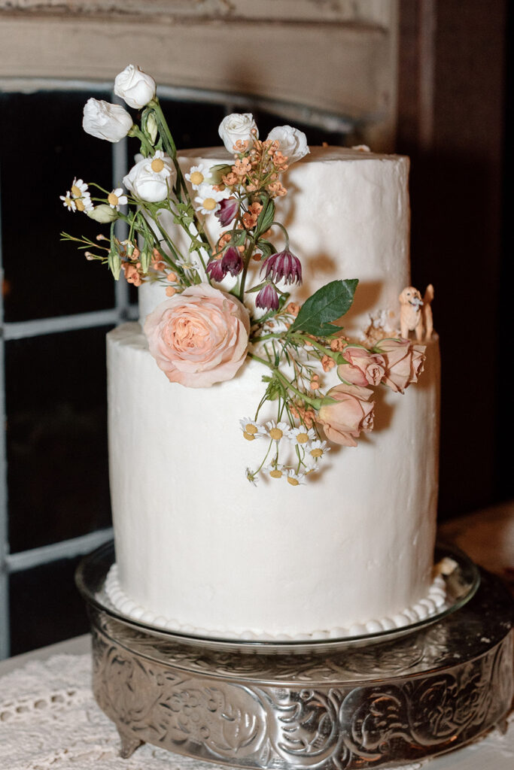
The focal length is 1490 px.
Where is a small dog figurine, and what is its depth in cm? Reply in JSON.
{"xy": [416, 313], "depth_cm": 95.1}
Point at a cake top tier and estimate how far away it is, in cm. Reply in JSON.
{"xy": [329, 225], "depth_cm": 92.8}
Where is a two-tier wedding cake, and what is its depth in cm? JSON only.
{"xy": [267, 387], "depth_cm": 90.4}
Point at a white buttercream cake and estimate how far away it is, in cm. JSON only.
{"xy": [280, 525], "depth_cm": 93.0}
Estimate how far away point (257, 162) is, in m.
0.872
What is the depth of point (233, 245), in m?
0.869
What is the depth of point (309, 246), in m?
0.926
